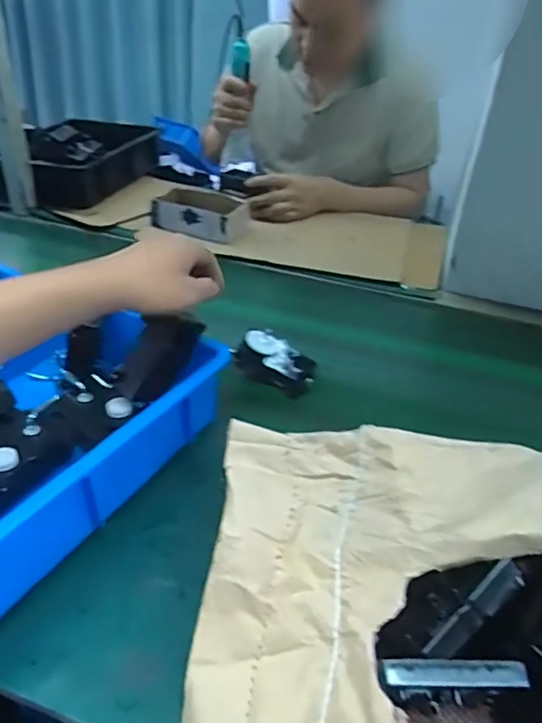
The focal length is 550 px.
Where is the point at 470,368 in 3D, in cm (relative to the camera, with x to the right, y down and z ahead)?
(29.1, 1.1, 80.1)

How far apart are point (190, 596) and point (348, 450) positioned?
0.608ft

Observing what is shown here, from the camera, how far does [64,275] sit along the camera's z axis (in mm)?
441

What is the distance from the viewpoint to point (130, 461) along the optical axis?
0.545 meters

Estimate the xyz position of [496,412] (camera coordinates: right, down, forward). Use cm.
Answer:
(29.9, 6.8, 73.0)

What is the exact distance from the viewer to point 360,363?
0.788 meters

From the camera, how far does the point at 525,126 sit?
3.677ft

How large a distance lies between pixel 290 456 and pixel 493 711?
24.5 cm

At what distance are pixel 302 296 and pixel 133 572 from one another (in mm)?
553

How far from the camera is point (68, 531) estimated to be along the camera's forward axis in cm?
49.0

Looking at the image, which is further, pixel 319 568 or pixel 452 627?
pixel 319 568

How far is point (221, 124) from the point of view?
3.940ft

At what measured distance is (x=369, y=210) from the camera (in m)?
1.247

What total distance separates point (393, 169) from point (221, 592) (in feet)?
3.818

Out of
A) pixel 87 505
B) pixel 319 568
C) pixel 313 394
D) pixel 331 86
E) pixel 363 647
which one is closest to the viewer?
pixel 363 647

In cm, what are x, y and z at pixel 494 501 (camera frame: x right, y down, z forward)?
(17.6, 11.0, 43.2)

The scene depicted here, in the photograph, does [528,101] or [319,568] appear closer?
[319,568]

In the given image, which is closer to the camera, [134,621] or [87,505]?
[134,621]

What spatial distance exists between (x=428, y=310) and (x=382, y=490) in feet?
1.662

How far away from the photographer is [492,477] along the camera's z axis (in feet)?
1.569

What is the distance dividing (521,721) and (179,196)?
41.71 inches

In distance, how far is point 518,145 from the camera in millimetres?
1145

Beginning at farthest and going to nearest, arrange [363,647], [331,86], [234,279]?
[331,86], [234,279], [363,647]
